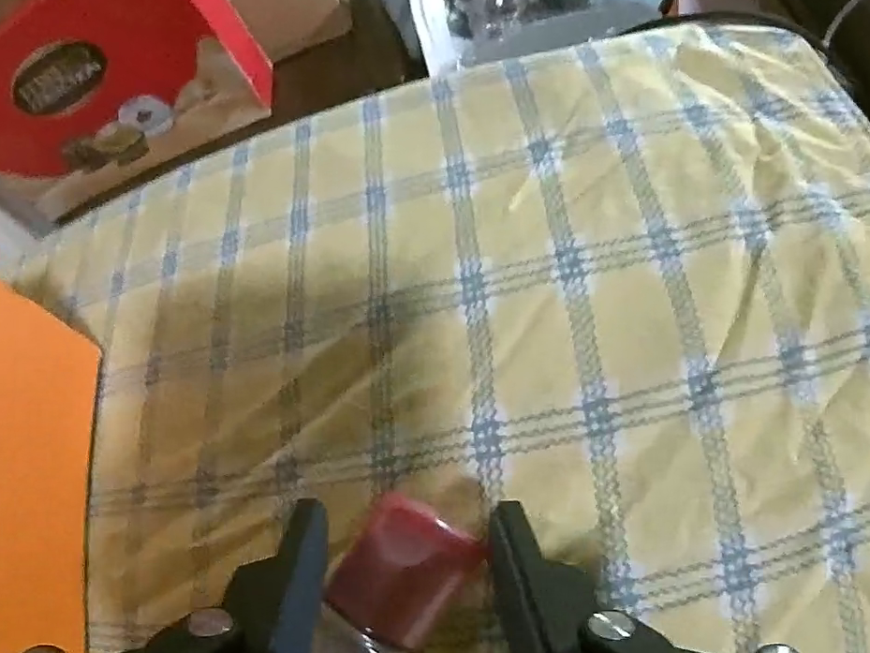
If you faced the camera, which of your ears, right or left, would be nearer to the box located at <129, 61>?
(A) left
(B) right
(B) right
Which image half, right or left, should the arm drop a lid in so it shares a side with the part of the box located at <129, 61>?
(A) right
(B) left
(B) left
